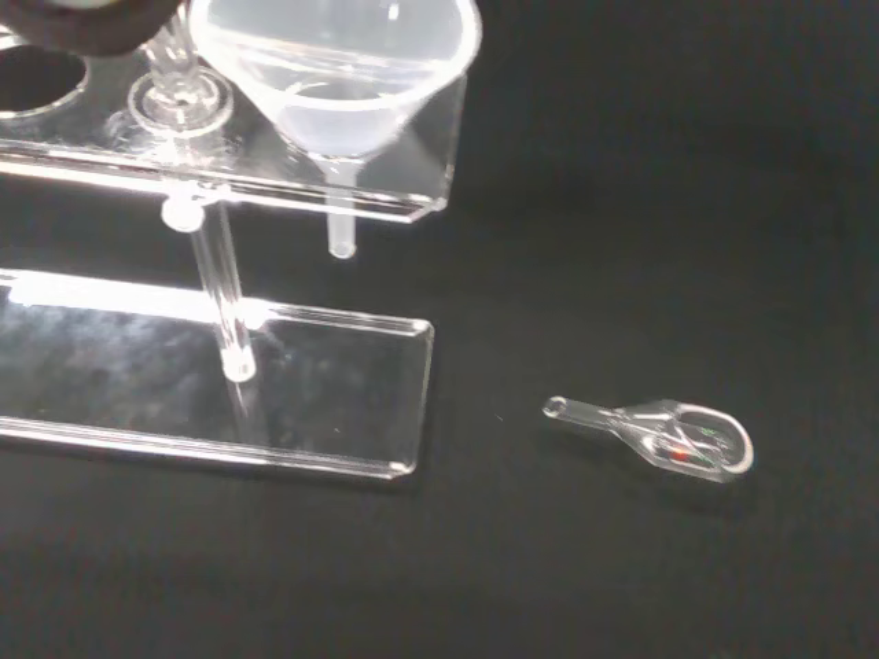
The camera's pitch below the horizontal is 54°.
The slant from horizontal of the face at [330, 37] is 48°.
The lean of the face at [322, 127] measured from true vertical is 10°.
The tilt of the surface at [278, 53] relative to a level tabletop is 23°.
